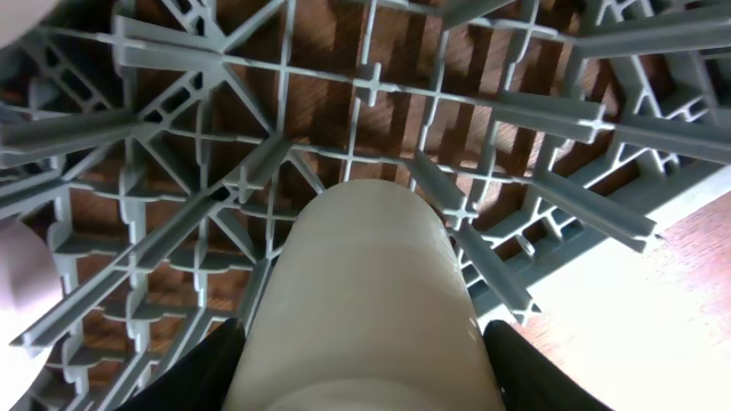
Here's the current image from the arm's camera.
### Is the point at (495, 309) located more distant from the camera compared to the white cup at (366, 287)? (yes/no)
yes

### how far apart the point at (495, 309) and the white cup at (366, 287)
In m, please.
0.172 m

### Tell me the distance from the viewpoint to the point at (530, 223). In m, please.
0.221 m

### how far the point at (273, 74) from the point at (79, 324)
In m, please.
0.201 m

### What's the depth to the point at (273, 74) (m)?
0.192 m

### Pick the farther one: the point at (183, 385) or the point at (79, 324).
the point at (79, 324)

### What's the depth to the point at (412, 18) (m)?
0.190 m

